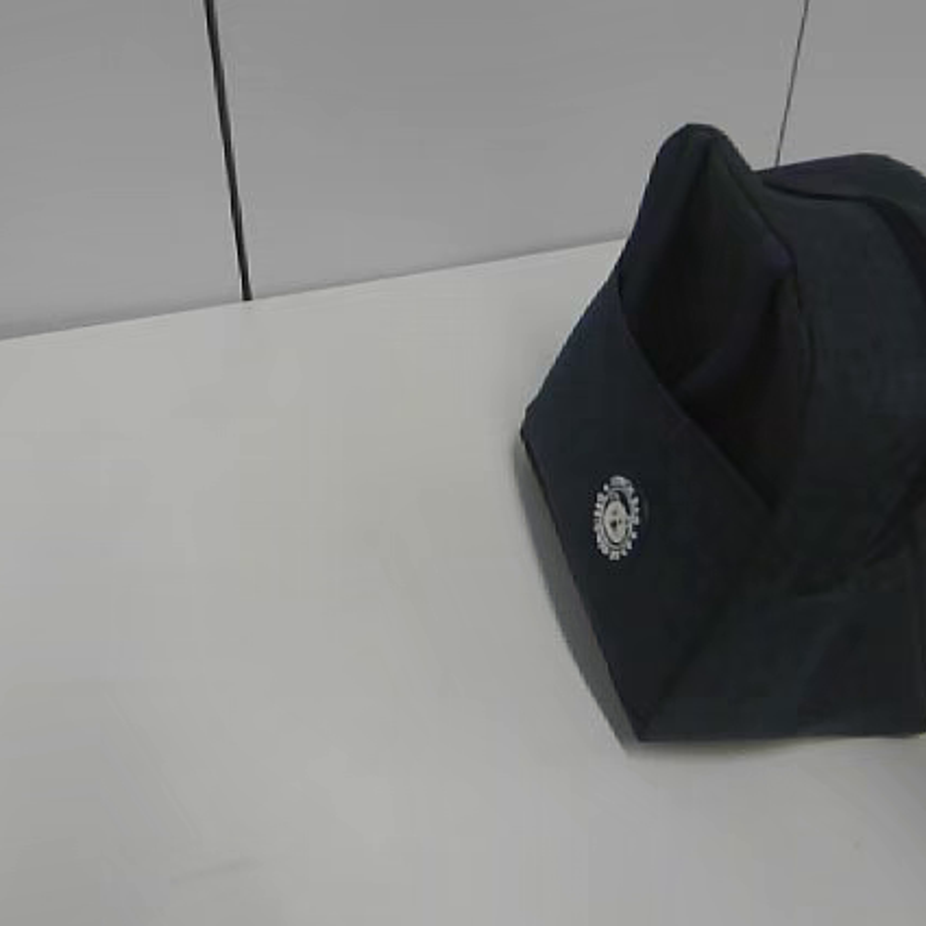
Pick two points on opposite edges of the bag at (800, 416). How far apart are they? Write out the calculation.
Real size: about 24.6 cm
Edge pixels: (641, 744), (918, 173)
Size in pixels = sqrt((918 - 641)^2 + (744 - 173)^2) = 635 px
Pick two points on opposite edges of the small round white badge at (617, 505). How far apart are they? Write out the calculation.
Real size: about 3.5 cm
Edge pixels: (617, 476), (617, 561)
Size in pixels = 561 - 476 = 85 px
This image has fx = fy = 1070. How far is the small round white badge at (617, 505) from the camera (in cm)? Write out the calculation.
Depth = focal length * real size / size in pixels = 1070 * 3.5 / 85 = 44.1 cm
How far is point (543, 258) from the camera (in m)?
0.722
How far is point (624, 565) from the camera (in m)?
0.432
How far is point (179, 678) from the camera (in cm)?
46.3
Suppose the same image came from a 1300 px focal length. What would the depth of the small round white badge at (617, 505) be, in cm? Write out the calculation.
Depth = focal length * real size / size in pixels = 1300 * 3.5 / 85 = 53.5 cm
